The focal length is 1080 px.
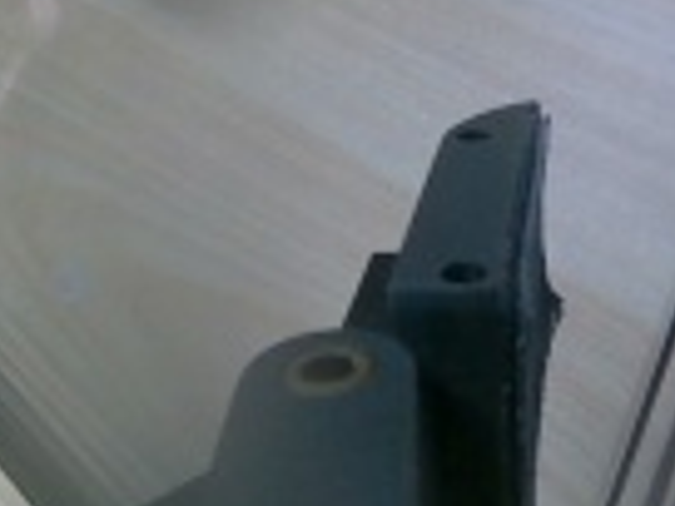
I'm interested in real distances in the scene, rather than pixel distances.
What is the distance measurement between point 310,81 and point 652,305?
80mm

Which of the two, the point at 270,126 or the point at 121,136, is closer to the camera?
the point at 270,126

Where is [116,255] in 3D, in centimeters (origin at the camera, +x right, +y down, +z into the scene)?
(-3.6, 0.0, 19.7)

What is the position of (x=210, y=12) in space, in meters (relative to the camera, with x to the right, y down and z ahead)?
(-0.022, -0.043, 0.198)

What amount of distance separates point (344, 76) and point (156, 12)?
52 millimetres

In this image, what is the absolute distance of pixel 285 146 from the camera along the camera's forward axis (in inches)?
7.00

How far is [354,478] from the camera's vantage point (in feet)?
0.206

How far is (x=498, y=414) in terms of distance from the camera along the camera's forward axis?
0.075 metres

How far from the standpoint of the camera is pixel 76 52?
22.1 centimetres

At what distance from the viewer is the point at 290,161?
176mm

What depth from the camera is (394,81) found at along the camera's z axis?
166 millimetres

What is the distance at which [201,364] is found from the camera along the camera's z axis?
17.7 centimetres

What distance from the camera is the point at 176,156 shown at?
0.637ft

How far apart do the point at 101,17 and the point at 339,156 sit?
73 millimetres

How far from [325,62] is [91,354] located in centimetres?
6.2

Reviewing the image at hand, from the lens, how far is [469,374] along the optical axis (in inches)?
2.92

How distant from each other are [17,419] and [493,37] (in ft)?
0.349

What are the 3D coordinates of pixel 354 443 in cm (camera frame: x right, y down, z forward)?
(0.1, 1.1, 6.5)

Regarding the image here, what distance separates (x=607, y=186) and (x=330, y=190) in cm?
5.3
